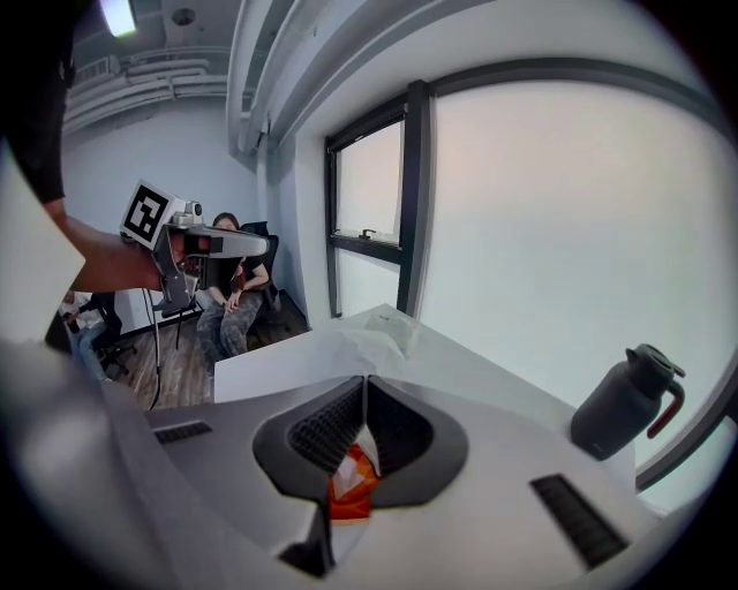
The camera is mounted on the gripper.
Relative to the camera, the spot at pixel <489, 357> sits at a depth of 70.1 cm.
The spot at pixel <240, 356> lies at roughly 38.8 cm from the camera.
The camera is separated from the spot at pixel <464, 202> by 63.5 cm.
